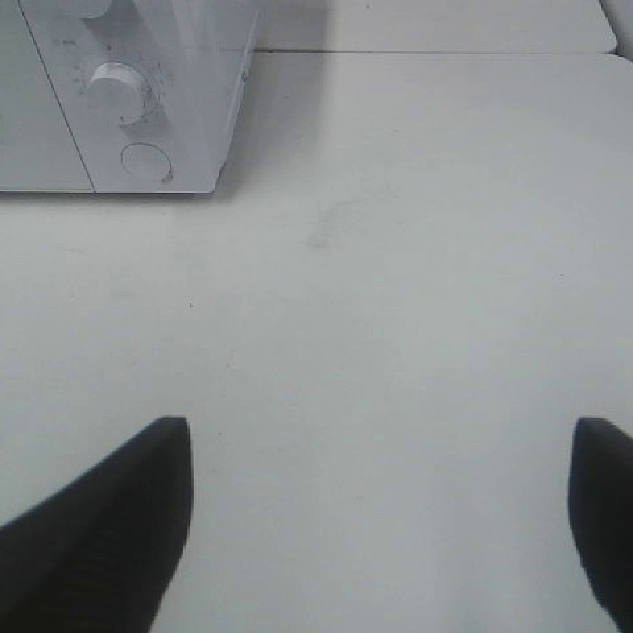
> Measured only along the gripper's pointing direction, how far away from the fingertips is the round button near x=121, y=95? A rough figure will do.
14 in forward.
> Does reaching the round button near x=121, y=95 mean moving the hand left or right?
That's left.
